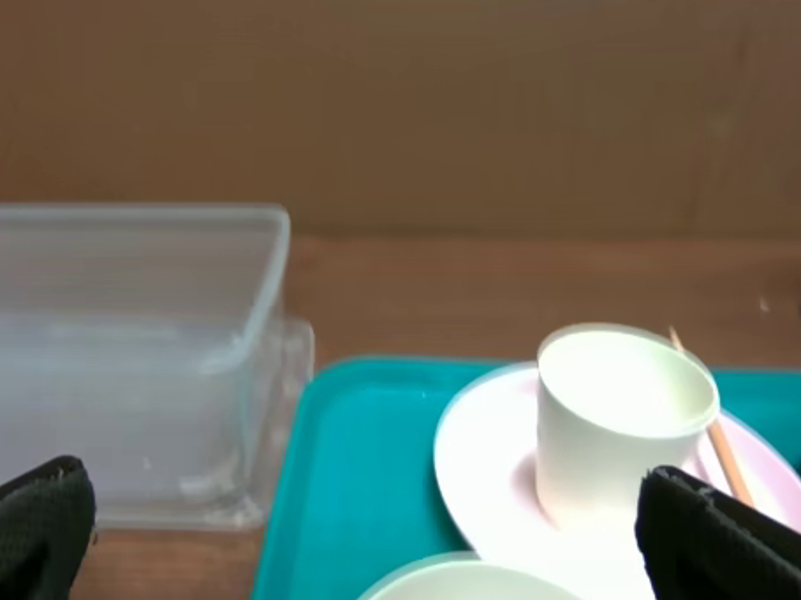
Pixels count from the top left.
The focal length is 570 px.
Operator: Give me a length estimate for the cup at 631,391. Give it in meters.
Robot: 0.095 meters
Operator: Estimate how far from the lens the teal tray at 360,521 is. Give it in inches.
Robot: 11.6 inches
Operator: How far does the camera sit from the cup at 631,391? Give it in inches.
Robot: 11.0 inches
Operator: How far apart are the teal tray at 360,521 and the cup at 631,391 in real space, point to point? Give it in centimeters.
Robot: 15.1 centimeters
